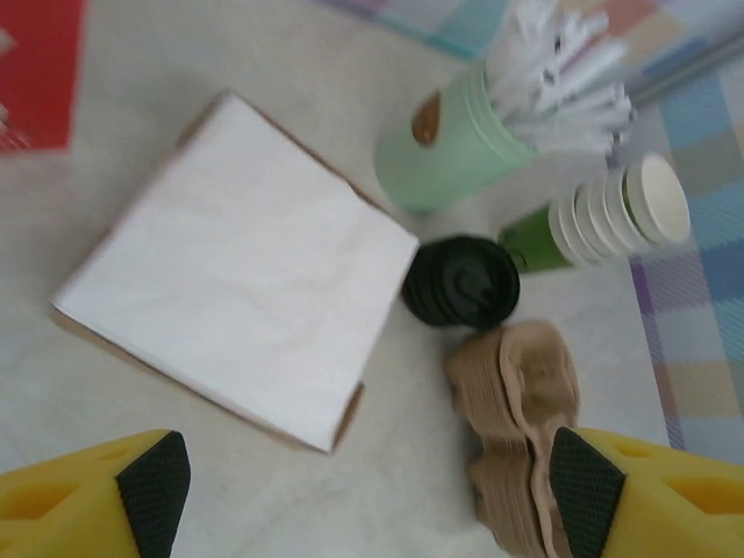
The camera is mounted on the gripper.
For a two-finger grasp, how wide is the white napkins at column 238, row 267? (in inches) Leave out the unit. 8
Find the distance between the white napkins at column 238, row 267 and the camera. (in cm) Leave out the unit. 32
